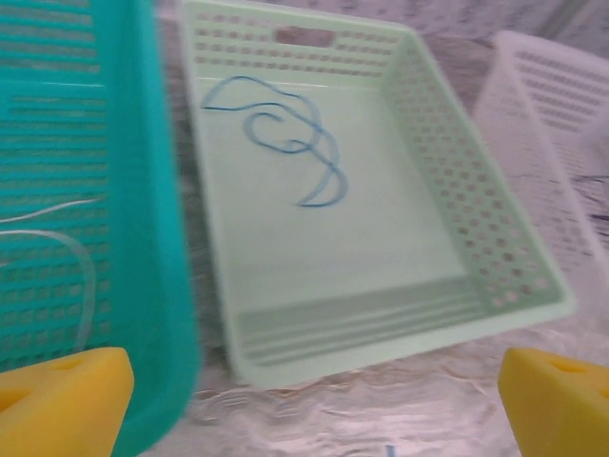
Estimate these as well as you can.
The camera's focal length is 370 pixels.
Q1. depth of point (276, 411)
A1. Around 10.0 in

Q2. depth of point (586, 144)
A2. Around 21.0 in

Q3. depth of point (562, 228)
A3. Around 12.1 in

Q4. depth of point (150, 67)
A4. Around 9.4 in

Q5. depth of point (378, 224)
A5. Around 14.2 in

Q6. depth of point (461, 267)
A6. Around 14.3 in

